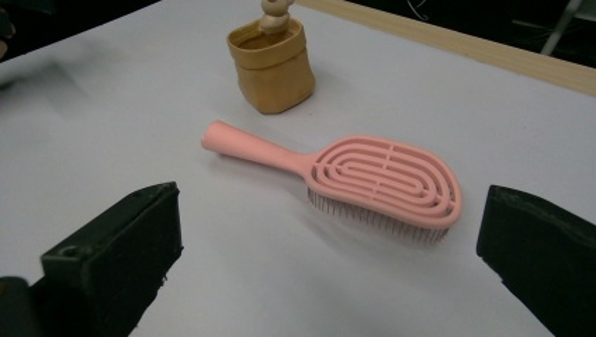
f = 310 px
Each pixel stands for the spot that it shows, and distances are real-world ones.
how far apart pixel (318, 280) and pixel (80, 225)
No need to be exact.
0.22 m.
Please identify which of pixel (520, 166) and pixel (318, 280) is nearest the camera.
Pixel (318, 280).
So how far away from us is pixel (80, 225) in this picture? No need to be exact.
0.27 m.
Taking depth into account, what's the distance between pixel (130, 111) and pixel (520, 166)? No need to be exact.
0.41 m.
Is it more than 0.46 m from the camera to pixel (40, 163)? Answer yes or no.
No.
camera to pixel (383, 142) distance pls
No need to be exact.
0.25 m.
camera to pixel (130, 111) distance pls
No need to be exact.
0.37 m.
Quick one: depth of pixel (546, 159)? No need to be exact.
0.26 m.
